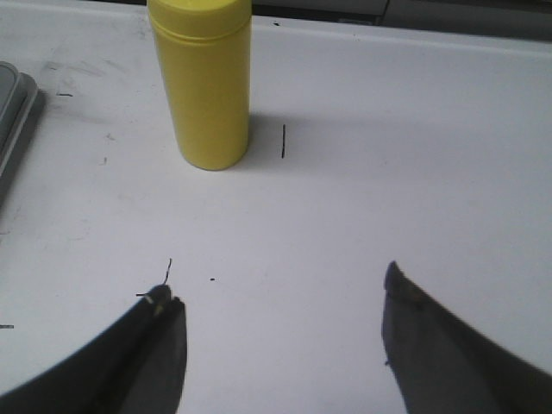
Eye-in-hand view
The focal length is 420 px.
point (339,92) depth (from camera) (mm):
424
distance to point (262,118) minus distance to point (190,65) (mm):
145
deeper object, point (129,284) vs point (542,164):
point (542,164)
point (316,209) z distance from camera (mm):
358
sensor-to-point (435,346) distance (mm):
81
